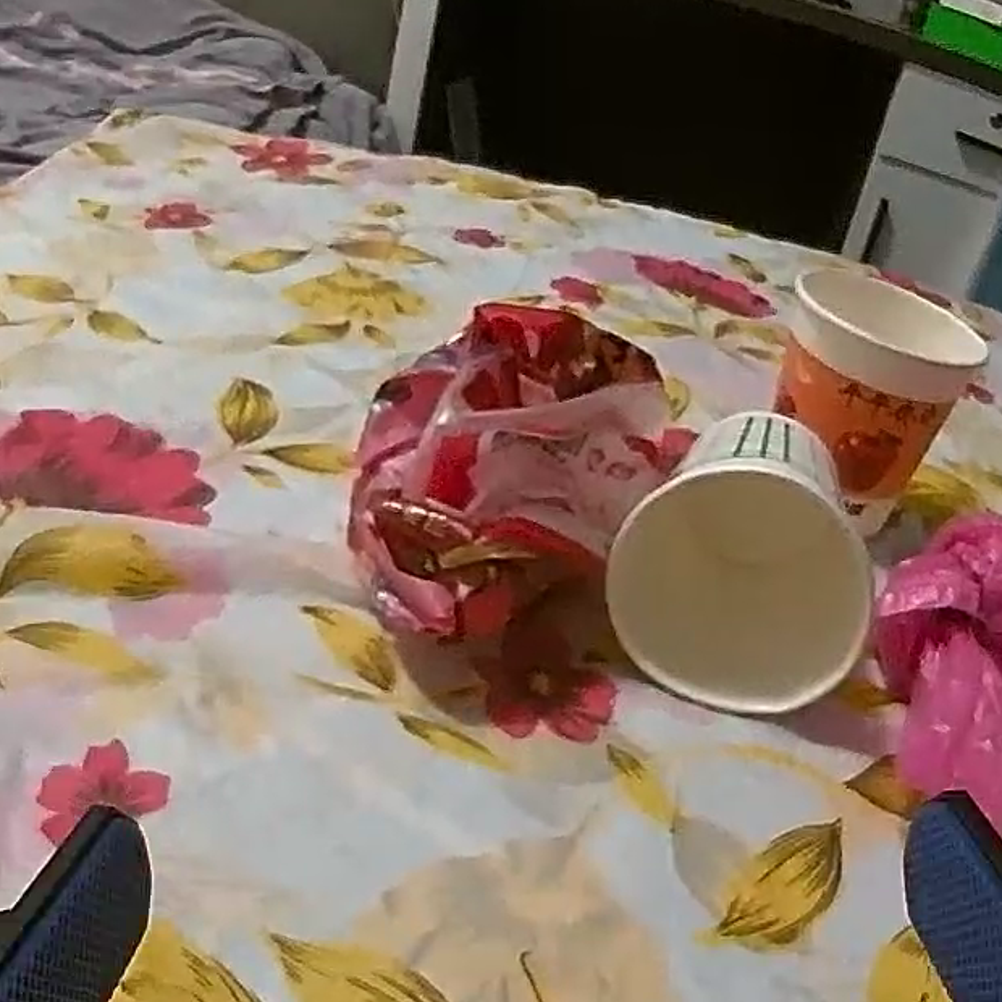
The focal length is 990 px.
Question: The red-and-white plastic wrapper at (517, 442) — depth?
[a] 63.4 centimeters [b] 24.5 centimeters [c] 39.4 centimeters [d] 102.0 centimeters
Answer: [b] 24.5 centimeters

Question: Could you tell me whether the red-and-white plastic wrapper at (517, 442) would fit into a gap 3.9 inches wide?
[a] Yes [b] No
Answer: [a] Yes

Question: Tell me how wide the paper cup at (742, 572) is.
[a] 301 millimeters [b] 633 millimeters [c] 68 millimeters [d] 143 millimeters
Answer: [c] 68 millimeters

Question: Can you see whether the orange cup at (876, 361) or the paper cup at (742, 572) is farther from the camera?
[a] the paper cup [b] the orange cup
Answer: [b] the orange cup

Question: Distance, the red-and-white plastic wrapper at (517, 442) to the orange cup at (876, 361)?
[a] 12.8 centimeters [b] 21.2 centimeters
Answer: [a] 12.8 centimeters

